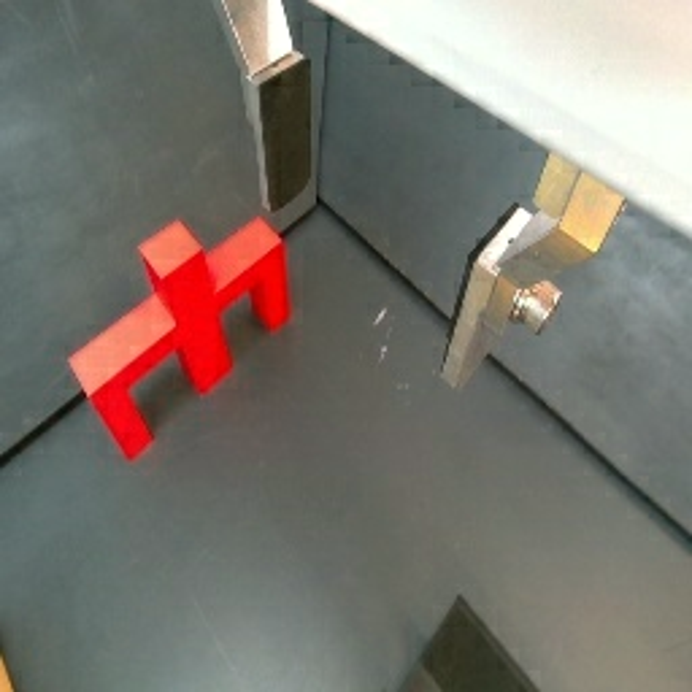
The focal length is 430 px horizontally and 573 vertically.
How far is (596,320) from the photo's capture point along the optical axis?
1.021ft

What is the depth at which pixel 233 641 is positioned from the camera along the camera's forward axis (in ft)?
0.844

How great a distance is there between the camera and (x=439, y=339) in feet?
1.205

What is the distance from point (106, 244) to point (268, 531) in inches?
8.40

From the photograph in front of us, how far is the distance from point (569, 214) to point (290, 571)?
24.0 centimetres

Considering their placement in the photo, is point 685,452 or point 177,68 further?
point 177,68

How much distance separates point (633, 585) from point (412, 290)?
9.19 inches

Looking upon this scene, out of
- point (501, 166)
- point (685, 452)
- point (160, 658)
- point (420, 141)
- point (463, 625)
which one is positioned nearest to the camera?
point (463, 625)

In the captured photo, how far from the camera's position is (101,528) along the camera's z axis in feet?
0.948

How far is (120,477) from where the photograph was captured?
30.6cm

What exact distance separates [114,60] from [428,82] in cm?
26.7

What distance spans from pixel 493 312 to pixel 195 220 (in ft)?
1.034

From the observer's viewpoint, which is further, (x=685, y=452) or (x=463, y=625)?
(x=685, y=452)

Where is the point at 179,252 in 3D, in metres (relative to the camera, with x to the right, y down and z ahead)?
(-0.101, -0.046, 0.271)

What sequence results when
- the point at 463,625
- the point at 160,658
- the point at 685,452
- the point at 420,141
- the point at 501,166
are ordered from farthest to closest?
the point at 420,141, the point at 501,166, the point at 685,452, the point at 160,658, the point at 463,625

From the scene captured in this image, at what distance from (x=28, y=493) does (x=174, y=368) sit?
0.119m

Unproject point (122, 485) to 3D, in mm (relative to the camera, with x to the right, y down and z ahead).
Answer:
(-155, 74, 304)

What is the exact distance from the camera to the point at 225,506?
297 millimetres

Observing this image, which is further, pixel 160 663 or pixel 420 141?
pixel 420 141

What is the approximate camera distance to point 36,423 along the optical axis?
313 millimetres

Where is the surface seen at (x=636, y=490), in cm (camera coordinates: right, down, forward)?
(21.6, 7.7, 30.3)

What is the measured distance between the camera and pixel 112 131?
1.103ft

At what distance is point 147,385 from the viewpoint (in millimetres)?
343
